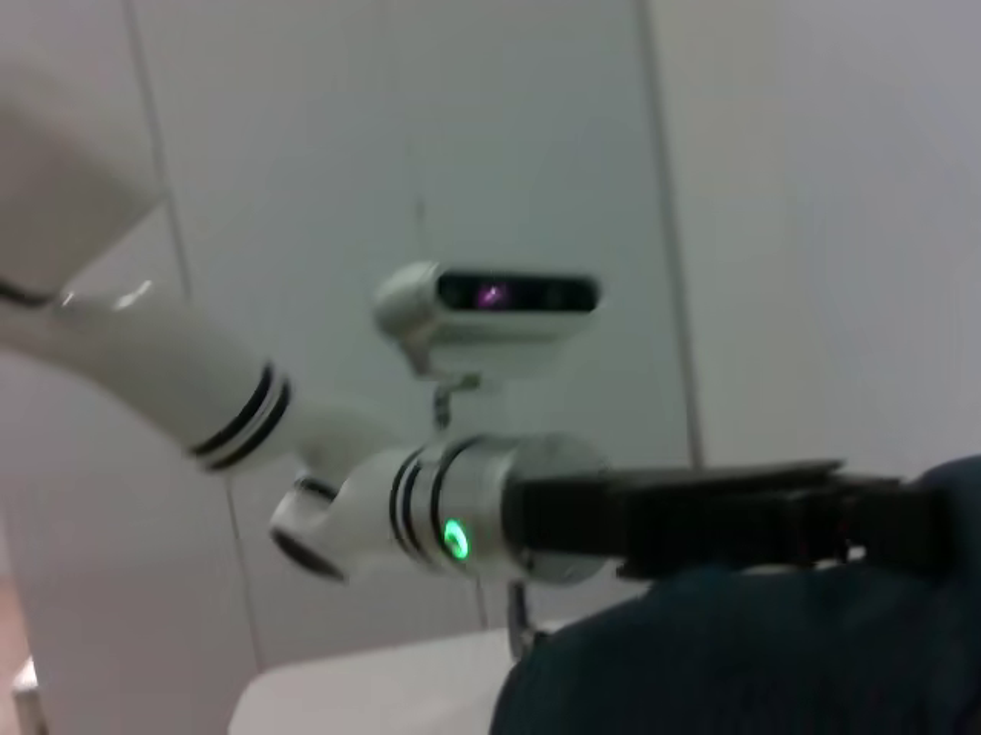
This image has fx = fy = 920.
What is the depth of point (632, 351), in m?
1.473
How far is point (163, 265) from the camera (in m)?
1.460
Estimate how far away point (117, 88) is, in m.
1.417
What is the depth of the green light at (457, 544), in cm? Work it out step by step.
Actual size ≈ 1.6 cm
Endpoints: (449, 520), (462, 559)
Apparent size = √((462 - 449)² + (559 - 520)²) = 41 px
Depth = focal length × actual size / apparent size = 920 × 1.6 / 41 = 35.9 cm
